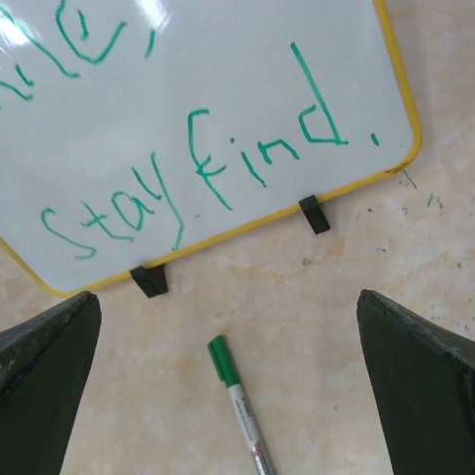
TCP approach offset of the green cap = 6.8 cm
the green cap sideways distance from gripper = Left: 1.1 cm
